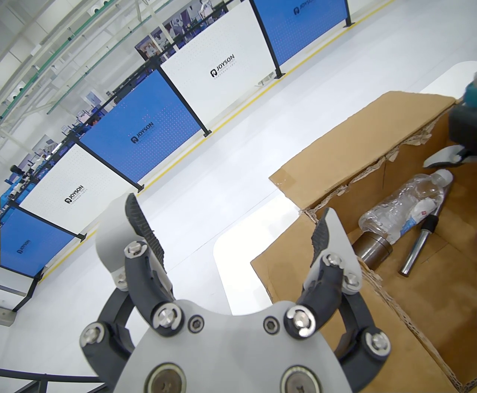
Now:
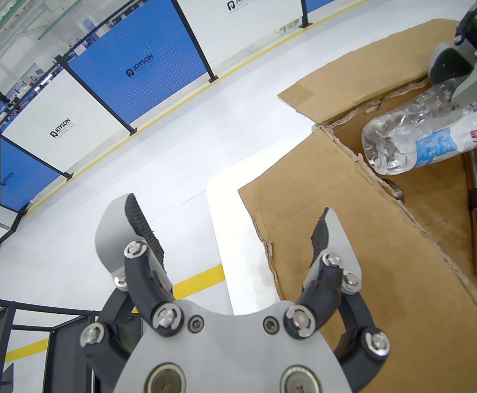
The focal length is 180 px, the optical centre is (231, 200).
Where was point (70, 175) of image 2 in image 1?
[84, 236]
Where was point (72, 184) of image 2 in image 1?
[86, 245]
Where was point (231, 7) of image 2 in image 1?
[214, 74]
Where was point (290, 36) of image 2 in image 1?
[268, 87]
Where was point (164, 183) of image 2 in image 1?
[173, 235]
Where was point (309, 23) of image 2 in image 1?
[282, 73]
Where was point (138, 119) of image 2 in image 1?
[144, 176]
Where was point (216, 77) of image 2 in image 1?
[209, 131]
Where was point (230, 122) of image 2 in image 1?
[227, 170]
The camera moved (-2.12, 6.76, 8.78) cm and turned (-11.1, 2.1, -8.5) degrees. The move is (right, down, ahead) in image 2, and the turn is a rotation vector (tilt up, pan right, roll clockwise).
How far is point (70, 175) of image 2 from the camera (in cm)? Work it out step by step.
Match in image 1: (84, 236)
Lens distortion: too large to triangulate
Depth by eye ≈ 278.6 cm
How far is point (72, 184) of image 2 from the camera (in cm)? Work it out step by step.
Match in image 1: (86, 245)
Lens distortion: too large to triangulate
Depth by eye ≈ 251.7 cm
